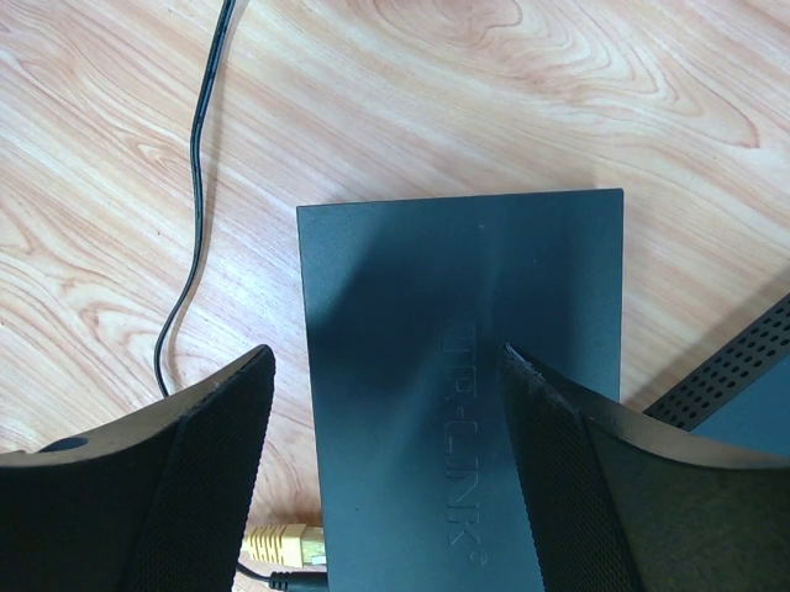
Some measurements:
Query: How much lateral travel brings the tool tip in line with the yellow plug, in centimetres? Answer in JSON. Use signs: + is left.
Result: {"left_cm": 3.6}
Query: What's the distance to the yellow plug from the camera position, in centimetres? Answer in JSON.
Result: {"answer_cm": 18.1}
